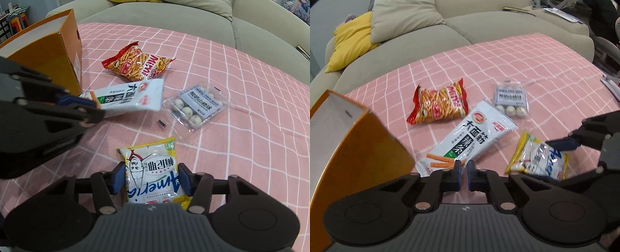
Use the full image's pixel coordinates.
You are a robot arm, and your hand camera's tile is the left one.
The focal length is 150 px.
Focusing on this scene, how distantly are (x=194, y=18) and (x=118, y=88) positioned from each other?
538mm

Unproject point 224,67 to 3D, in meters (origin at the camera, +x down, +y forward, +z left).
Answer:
(-0.127, 0.288, -0.149)

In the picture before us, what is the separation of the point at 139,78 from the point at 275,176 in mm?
250

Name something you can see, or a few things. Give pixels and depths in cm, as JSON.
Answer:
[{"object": "pink cloth", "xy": [245, 78], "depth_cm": 27.3}, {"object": "yellow packet", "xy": [152, 168], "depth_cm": 13.4}]

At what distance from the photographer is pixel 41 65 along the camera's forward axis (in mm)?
152

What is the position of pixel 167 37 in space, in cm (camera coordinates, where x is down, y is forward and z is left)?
(-24.1, 36.2, -3.5)

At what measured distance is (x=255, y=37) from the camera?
18.84 inches

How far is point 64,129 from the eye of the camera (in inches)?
3.39

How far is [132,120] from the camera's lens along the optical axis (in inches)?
7.90

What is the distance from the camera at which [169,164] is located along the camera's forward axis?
136 millimetres

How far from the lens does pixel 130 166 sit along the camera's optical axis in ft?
0.44

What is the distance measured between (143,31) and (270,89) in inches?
14.74

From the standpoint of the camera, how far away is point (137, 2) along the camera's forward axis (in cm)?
66.2

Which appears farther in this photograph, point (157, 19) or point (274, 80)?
point (157, 19)

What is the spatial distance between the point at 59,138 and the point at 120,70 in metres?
0.18

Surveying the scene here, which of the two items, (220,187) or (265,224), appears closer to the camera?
(265,224)

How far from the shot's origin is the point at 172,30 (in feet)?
1.39

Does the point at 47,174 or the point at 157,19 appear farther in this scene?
the point at 157,19
